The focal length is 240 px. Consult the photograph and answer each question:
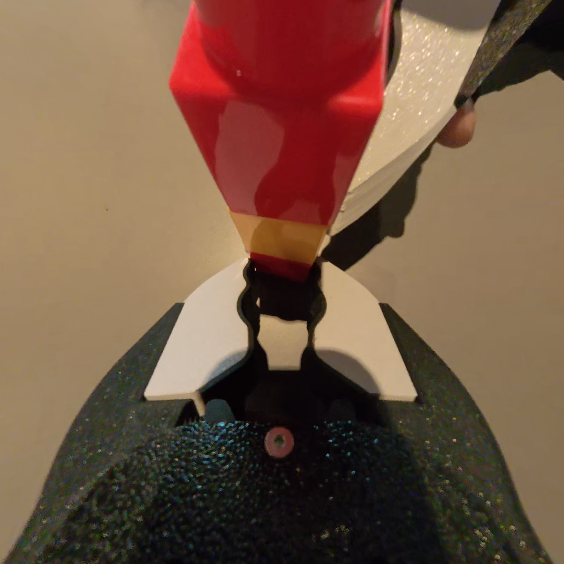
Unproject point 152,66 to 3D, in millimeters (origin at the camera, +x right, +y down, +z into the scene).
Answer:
(-96, -159, 175)

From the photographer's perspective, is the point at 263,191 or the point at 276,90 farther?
the point at 263,191

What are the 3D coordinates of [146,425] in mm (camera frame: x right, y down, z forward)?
(-32, 34, 56)

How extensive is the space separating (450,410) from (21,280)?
0.221 metres

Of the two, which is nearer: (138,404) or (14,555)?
(14,555)

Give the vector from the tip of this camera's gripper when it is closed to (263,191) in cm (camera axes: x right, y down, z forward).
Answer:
(-0.4, -1.3, -8.6)

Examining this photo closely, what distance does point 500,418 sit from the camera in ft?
0.423

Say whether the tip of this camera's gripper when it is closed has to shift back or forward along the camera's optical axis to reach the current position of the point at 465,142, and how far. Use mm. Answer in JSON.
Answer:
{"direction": "back", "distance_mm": 31}

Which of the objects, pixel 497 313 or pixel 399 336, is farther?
pixel 497 313

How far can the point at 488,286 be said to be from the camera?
0.143m

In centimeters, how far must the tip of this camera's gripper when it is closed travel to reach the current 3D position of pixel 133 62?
19.2

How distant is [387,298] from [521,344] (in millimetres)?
80

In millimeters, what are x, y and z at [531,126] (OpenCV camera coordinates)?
(173, -108, 164)

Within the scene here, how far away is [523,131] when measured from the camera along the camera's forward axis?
16.3cm

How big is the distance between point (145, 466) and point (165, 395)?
1.8cm

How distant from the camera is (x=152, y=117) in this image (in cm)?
16.7

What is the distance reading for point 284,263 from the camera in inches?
4.49

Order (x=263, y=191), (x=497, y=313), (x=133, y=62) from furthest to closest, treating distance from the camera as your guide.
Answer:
(x=133, y=62)
(x=497, y=313)
(x=263, y=191)

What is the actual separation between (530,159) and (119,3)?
0.327m

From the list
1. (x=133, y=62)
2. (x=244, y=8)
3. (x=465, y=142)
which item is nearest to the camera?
(x=244, y=8)

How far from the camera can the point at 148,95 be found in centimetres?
17.0

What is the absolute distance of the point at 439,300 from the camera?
0.142 metres

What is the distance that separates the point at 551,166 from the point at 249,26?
0.229m

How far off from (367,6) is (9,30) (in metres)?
0.311

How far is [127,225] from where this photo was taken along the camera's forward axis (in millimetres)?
152

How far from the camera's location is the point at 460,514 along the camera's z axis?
0.041 meters

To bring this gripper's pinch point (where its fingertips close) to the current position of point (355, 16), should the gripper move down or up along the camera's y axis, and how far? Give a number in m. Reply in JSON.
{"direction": "up", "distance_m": 0.023}
